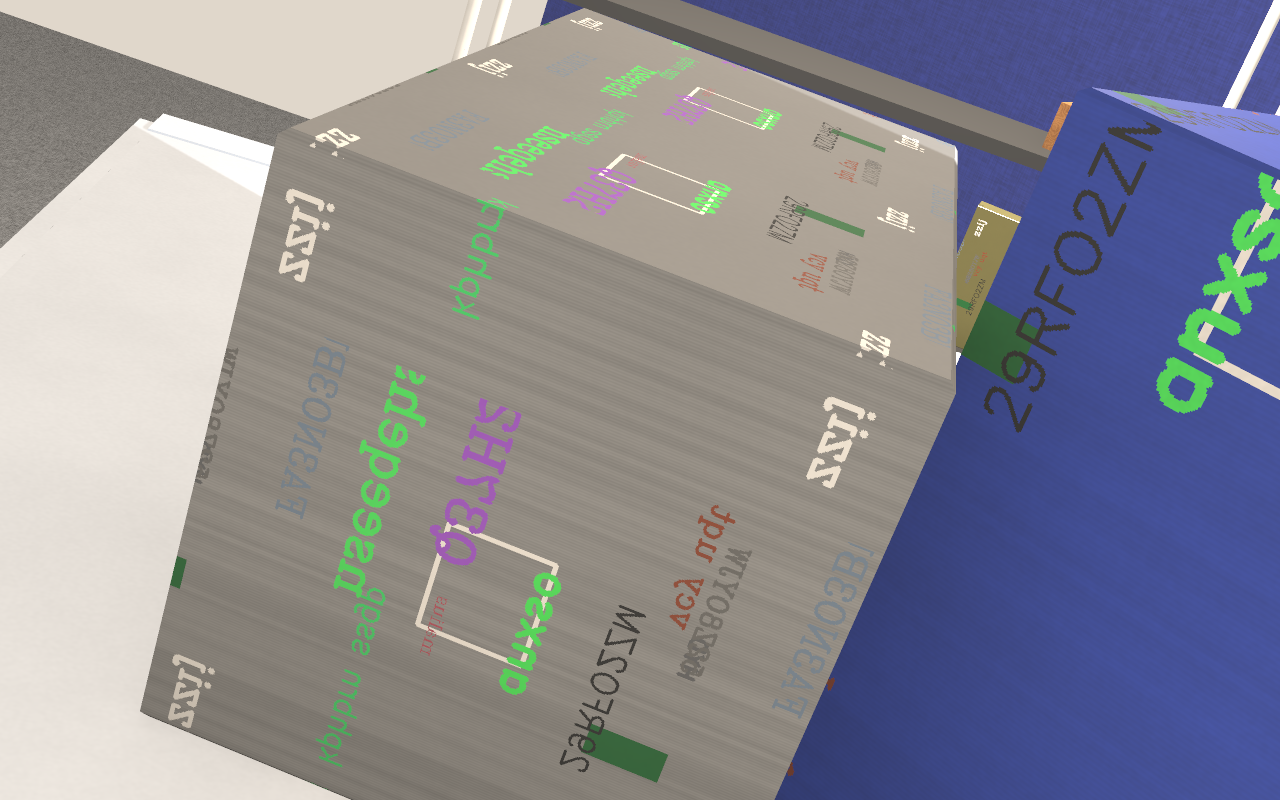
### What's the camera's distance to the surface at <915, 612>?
The camera is 7.0 inches from the surface at <915, 612>.

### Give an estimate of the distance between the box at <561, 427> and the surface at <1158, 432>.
About 2.4 inches apart.

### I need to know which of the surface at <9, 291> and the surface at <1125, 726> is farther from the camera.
The surface at <9, 291> sits farther back.

